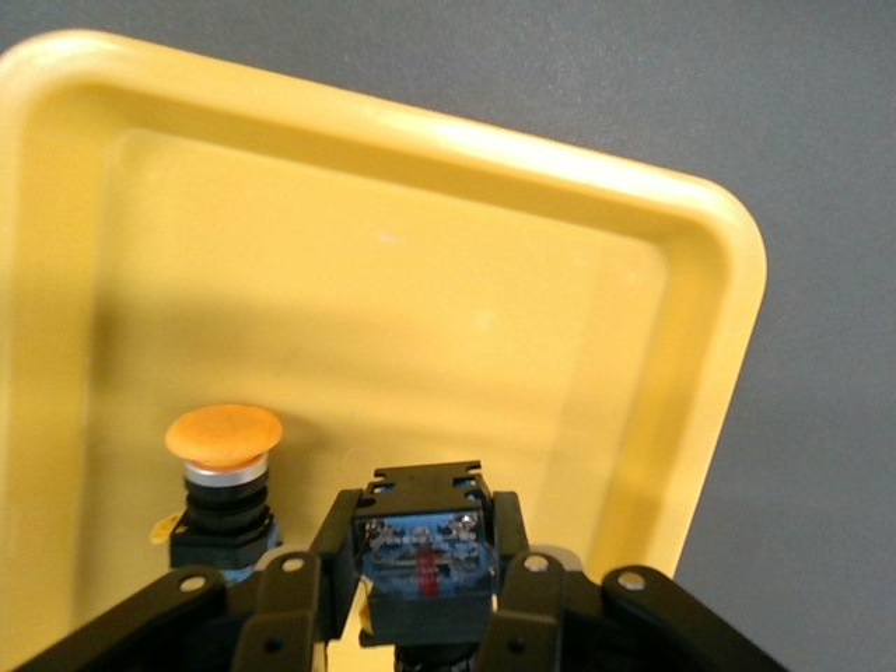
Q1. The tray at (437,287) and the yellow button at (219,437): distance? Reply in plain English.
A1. Straight line: 9.7 centimetres.

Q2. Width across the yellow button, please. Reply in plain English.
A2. Approximately 3.8 centimetres.

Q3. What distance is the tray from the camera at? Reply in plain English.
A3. 21.3 centimetres.

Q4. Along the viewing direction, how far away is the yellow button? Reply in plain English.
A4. Depth: 18.9 centimetres.

